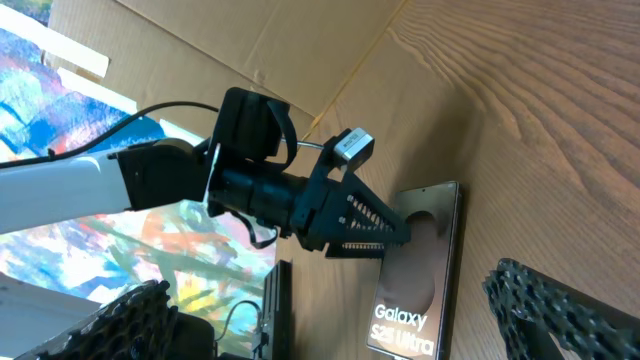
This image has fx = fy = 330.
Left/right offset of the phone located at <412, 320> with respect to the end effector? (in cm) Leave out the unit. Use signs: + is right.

8.2

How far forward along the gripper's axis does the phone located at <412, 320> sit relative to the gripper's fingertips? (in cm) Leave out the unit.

13.2

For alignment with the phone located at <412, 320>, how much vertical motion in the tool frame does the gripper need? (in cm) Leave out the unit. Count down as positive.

15.7

